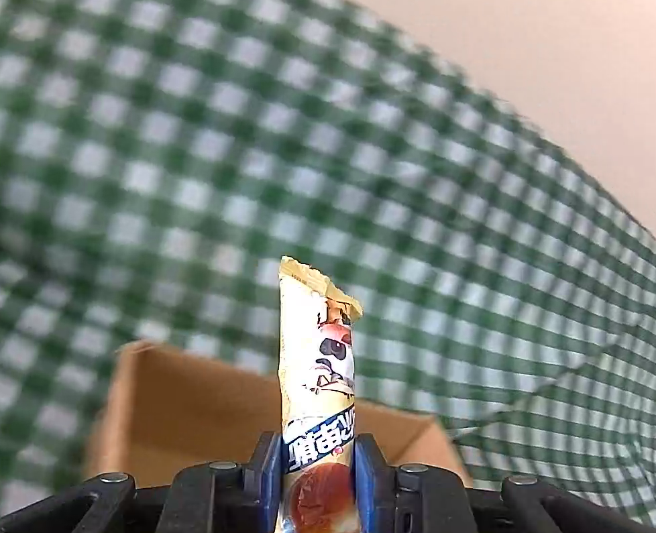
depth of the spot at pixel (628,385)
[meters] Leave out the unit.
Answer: 0.927
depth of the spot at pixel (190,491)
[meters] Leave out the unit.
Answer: 0.084
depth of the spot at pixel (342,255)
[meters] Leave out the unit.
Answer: 0.639
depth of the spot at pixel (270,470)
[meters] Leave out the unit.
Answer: 0.106
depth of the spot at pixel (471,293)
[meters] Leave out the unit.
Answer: 0.720
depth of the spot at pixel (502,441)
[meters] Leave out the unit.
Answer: 0.730
